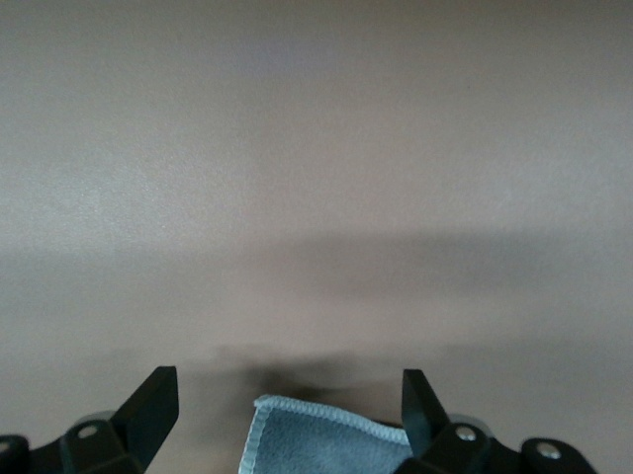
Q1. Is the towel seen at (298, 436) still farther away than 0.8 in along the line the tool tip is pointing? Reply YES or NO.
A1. NO.

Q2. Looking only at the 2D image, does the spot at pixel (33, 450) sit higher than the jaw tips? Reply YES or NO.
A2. NO.

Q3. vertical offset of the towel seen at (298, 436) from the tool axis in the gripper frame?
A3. 1.4 in down.

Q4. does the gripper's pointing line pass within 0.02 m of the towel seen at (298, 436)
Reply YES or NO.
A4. NO.

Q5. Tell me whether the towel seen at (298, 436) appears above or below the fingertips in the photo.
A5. Below.

